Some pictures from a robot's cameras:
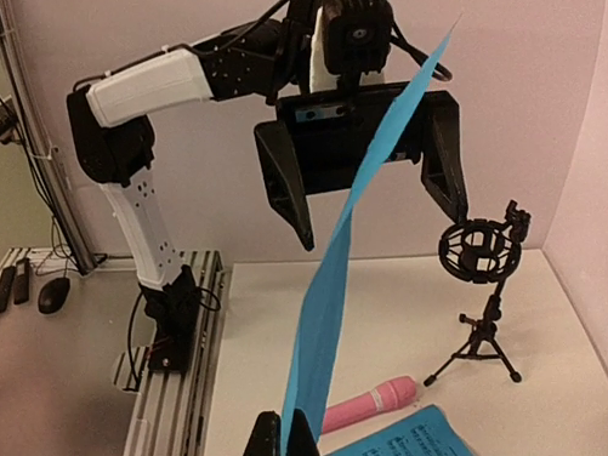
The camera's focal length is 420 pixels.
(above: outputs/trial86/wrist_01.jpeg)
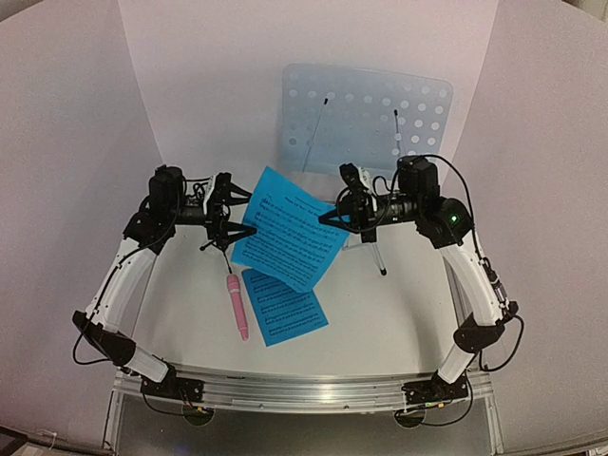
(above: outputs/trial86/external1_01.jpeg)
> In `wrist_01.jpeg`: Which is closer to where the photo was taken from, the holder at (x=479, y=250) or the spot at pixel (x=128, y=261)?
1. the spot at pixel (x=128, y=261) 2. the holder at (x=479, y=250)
2
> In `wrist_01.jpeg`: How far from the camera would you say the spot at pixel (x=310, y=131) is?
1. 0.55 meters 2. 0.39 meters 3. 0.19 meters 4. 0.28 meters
4
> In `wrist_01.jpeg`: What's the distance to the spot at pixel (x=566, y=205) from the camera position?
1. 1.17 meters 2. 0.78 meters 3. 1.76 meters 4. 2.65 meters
2
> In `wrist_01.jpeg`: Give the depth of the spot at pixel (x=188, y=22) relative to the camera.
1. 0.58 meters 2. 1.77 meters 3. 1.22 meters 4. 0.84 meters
1
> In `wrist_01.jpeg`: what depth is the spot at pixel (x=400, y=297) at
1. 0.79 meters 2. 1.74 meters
1
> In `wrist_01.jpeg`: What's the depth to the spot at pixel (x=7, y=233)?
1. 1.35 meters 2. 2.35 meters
1
